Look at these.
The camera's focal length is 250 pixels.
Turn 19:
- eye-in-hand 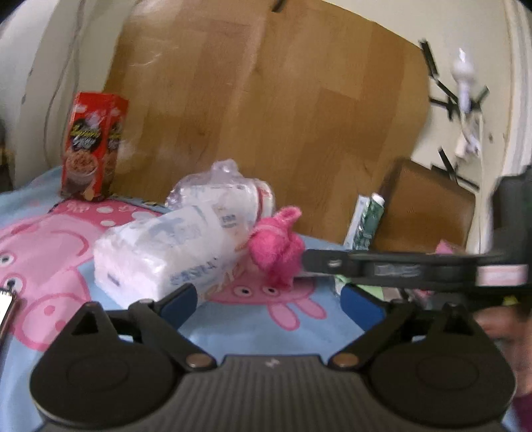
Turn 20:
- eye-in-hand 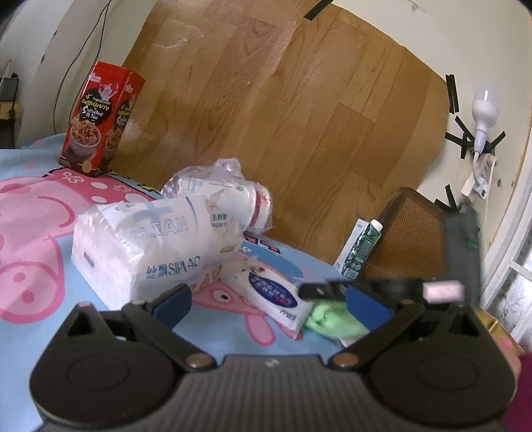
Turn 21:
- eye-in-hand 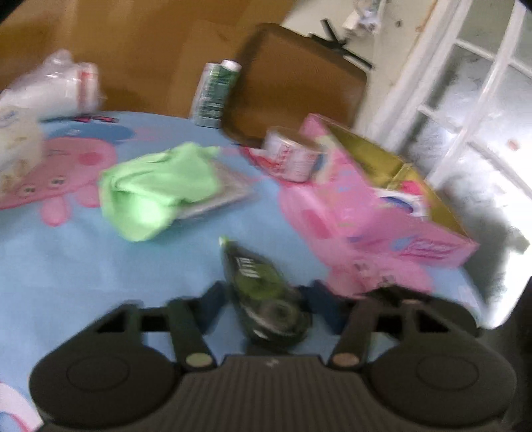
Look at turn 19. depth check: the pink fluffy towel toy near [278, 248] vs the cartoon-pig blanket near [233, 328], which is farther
The pink fluffy towel toy.
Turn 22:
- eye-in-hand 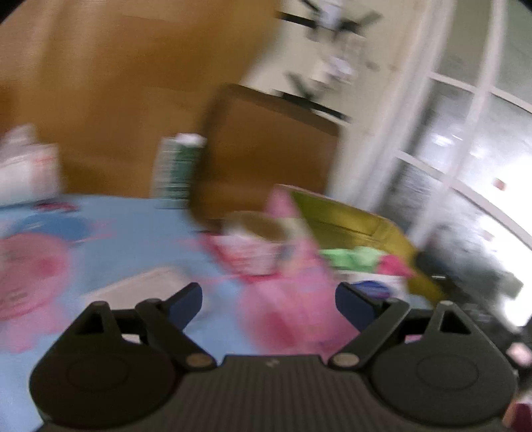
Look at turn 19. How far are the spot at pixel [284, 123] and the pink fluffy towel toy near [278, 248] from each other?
Roughly 339mm.
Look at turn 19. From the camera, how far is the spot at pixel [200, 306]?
Roughly 205mm.
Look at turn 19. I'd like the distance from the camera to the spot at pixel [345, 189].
Roughly 535mm.
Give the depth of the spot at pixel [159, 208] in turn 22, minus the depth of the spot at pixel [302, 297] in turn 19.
122mm.
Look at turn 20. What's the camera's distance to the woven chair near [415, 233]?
Roughly 523mm.
